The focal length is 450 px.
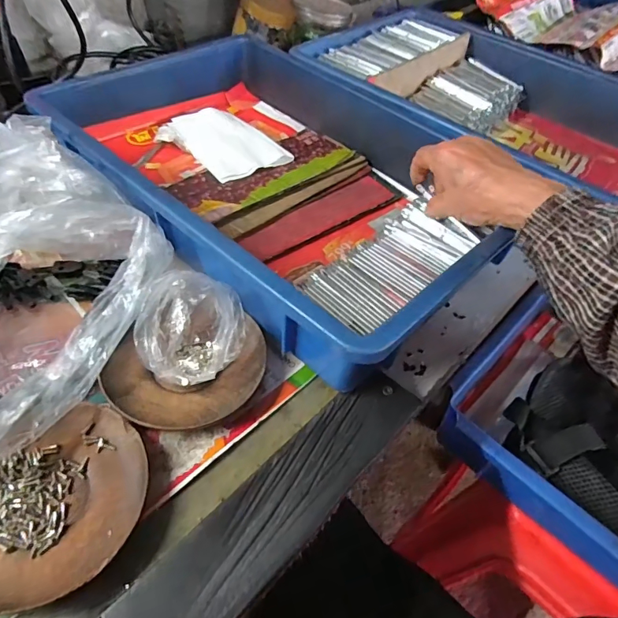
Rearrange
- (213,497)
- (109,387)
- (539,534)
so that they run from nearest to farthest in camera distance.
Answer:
(213,497), (109,387), (539,534)

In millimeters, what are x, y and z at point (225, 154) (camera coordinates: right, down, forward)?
(-90, -166, 490)

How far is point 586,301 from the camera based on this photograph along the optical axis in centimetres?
29.9

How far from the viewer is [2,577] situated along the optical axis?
0.781ft

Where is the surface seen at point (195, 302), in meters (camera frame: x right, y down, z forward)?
(-0.084, -0.005, 0.334)

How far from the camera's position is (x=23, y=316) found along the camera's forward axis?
0.361m

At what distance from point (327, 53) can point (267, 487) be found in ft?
1.739

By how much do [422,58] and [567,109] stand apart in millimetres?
217

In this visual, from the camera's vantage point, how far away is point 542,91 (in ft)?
2.096

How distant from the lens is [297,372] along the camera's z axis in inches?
13.67

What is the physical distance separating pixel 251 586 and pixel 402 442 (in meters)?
0.806

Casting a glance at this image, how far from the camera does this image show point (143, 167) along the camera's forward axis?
491 mm

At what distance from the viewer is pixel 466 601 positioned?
82.5cm

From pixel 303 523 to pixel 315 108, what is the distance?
46.8 cm

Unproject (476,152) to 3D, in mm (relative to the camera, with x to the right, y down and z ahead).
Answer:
(135, -126, 366)

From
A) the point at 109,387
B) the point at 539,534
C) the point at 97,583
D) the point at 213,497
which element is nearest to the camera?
the point at 97,583

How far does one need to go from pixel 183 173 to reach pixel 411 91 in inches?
12.96

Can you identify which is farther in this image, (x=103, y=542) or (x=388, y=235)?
(x=388, y=235)

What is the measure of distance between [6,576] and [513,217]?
39.2 centimetres

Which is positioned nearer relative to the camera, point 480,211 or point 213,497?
point 213,497

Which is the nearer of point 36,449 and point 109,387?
point 36,449

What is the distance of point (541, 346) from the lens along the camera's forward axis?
54.7 cm

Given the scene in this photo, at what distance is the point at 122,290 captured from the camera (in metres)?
0.346
